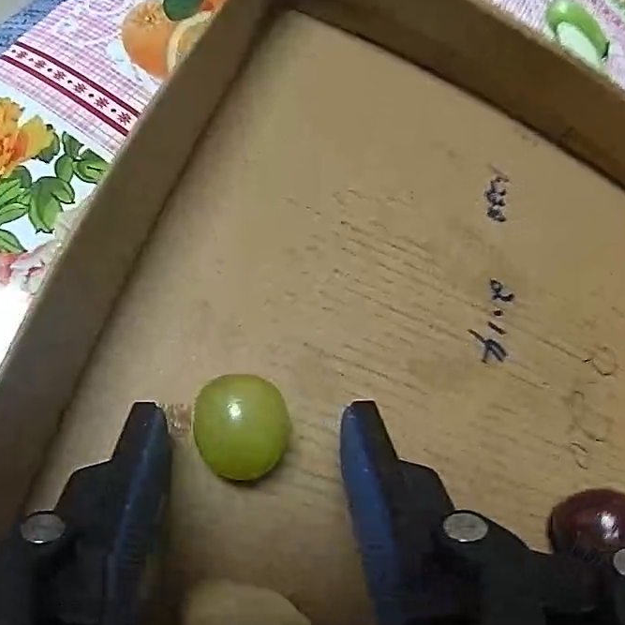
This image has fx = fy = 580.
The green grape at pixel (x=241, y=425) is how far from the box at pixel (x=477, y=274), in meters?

About 0.094 m.

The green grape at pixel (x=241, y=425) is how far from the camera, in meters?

About 0.121 m from the camera.

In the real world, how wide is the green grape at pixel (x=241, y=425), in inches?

Something like 0.9 in.

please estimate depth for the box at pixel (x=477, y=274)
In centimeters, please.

The camera is 17.2 cm from the box at pixel (x=477, y=274).

